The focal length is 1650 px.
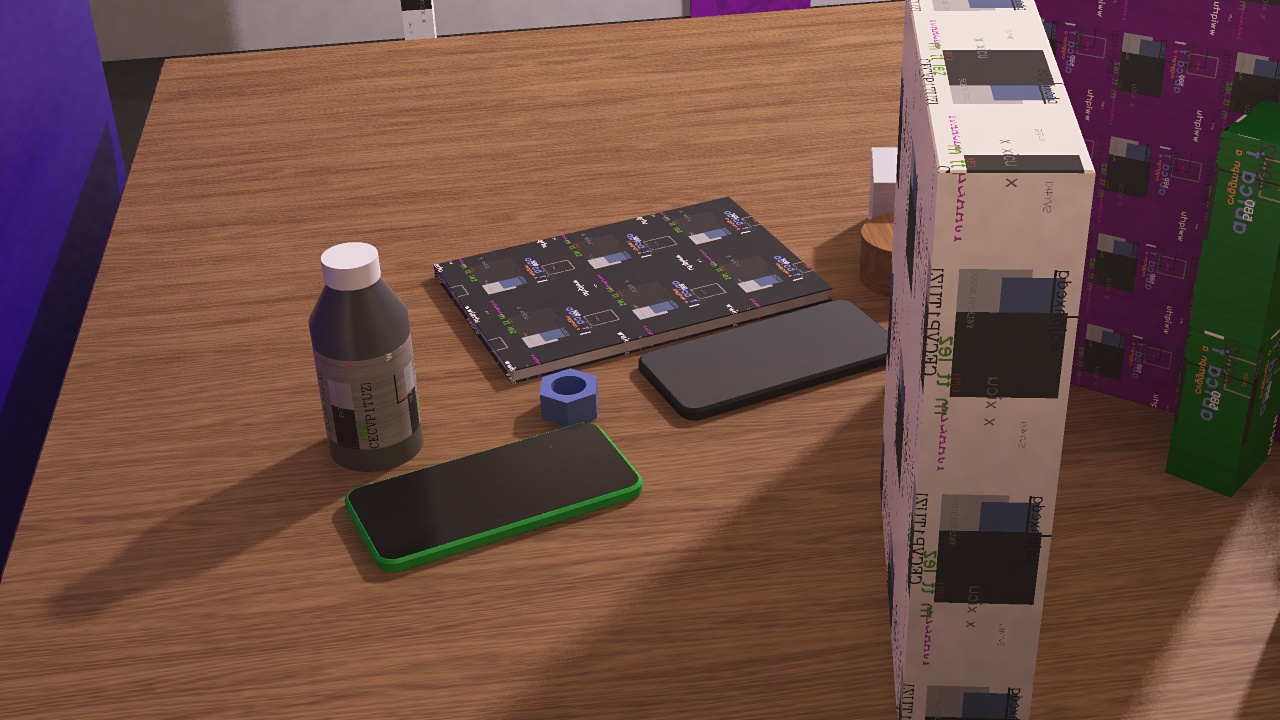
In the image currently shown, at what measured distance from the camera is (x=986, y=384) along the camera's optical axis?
0.621m

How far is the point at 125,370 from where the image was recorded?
1.018 m

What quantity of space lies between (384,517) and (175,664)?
0.134 m

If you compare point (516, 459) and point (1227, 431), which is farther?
point (516, 459)

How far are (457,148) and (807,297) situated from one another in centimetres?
35.9

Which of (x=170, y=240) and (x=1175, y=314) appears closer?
(x=1175, y=314)

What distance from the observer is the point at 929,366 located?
2.031ft

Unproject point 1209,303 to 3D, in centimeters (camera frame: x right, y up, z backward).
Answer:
(28.6, 2.8, -82.9)

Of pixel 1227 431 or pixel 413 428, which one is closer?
pixel 1227 431

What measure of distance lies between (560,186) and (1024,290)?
0.658 metres

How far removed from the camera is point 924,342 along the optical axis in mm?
623

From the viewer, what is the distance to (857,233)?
113.9 cm

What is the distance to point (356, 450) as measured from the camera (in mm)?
911

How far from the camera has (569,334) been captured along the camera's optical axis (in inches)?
40.09

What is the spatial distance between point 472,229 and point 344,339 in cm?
30.4

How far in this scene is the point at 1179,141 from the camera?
862 millimetres

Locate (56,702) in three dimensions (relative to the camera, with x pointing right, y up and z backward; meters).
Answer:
(-0.271, -0.159, -0.769)
